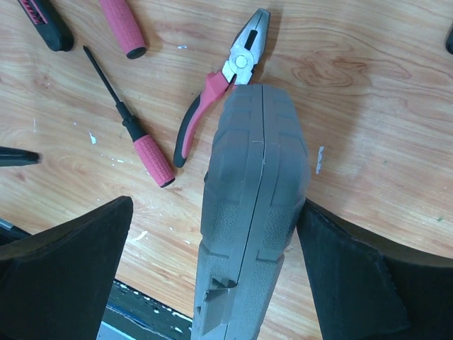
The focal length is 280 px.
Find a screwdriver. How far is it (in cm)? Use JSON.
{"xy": [134, 134], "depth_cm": 27.9}
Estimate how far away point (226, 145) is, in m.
0.12
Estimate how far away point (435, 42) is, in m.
0.18
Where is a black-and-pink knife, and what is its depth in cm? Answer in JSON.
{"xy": [45, 21], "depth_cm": 26.1}
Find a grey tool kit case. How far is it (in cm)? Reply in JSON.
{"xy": [253, 178], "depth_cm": 11.6}
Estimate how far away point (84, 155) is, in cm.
33.9
